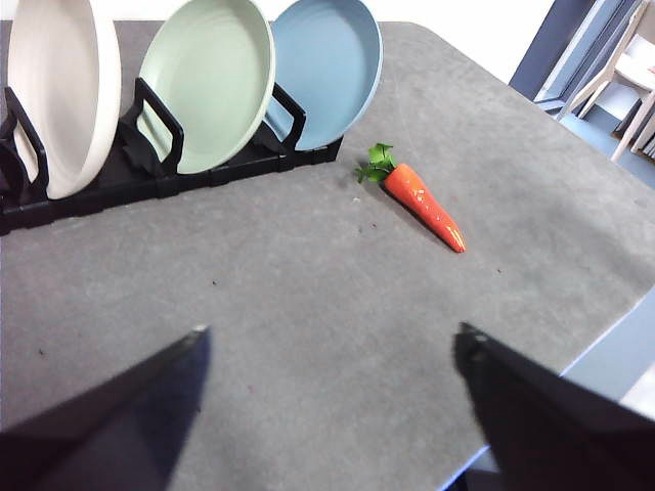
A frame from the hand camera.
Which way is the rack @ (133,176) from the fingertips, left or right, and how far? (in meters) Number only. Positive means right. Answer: -0.210
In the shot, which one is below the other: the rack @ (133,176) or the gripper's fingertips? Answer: the gripper's fingertips
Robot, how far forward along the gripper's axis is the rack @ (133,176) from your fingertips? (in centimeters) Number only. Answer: 36.7
